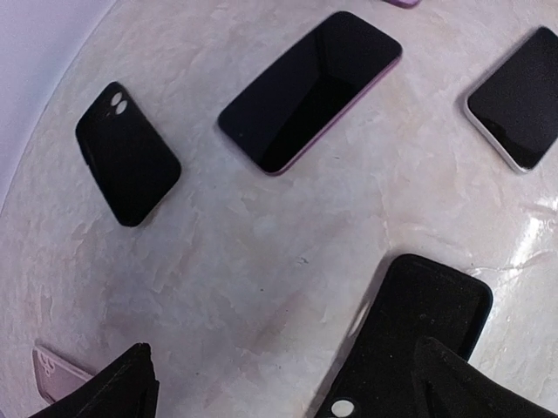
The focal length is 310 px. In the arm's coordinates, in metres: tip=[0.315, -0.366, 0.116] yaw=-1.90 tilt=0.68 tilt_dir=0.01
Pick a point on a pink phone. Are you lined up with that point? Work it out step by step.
Pink phone: at (58, 378)
Where the gripper would land if it went straight down: (325, 313)
Gap right in the image ≈ -0.300 m
Gap up in the image ≈ -0.107 m
Image right, in the arm's axes = (cos(yaw), sin(yaw)) = (cos(-1.90), sin(-1.90)) = (-0.323, -0.946)
Image up, in the arm's axes = (-sin(yaw), cos(yaw)) = (0.946, -0.323)
Move = gap right · image right + gap up · image up = -0.300 · (-0.323, -0.946) + (-0.107) · (0.946, -0.323) = (-0.004, 0.318) m
New position = tip + move = (0.315, -0.366) + (-0.004, 0.318) = (0.311, -0.048) m
Distance to move = √((-0.004)² + 0.318²) = 0.318 m
Lined up (within 0.02 m)? 0.318 ≥ 0.02, so no
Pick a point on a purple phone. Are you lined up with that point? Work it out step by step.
Purple phone: at (310, 86)
Where the gripper would land if it went straight down: (325, 313)
Gap right in the image ≈ -0.001 m
Gap up in the image ≈ 0.160 m
Image right, in the arm's axes = (cos(yaw), sin(yaw)) = (cos(-1.90), sin(-1.90)) = (-0.323, -0.946)
Image up, in the arm's axes = (-sin(yaw), cos(yaw)) = (0.946, -0.323)
Move = gap right · image right + gap up · image up = -0.001 · (-0.323, -0.946) + 0.160 · (0.946, -0.323) = (0.152, -0.051) m
New position = tip + move = (0.315, -0.366) + (0.152, -0.051) = (0.467, -0.417) m
Distance to move = √(0.152² + (-0.051)²) = 0.160 m
Lined up (within 0.02 m)? 0.160 ≥ 0.02, so no
